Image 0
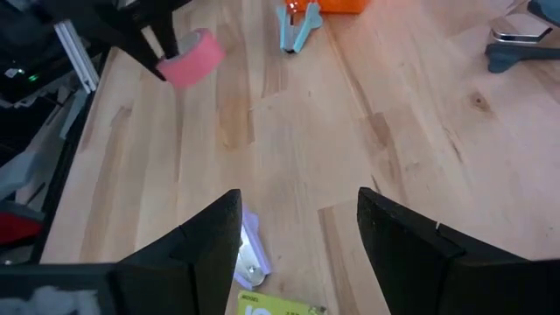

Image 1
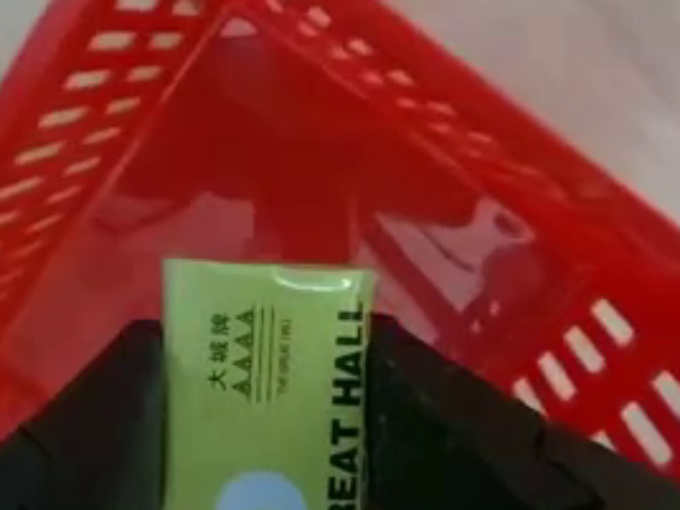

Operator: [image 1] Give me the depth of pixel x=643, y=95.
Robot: 16.1 cm
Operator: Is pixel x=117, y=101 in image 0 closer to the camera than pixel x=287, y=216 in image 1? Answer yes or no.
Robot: no
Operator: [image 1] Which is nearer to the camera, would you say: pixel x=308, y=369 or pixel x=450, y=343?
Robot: pixel x=308, y=369
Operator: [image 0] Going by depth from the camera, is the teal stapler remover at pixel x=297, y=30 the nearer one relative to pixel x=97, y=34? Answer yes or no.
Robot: no
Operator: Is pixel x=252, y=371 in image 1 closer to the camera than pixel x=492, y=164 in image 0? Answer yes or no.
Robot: yes
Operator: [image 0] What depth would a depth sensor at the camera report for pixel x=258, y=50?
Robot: 32.9 cm
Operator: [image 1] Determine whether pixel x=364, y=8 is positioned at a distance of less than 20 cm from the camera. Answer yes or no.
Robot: yes
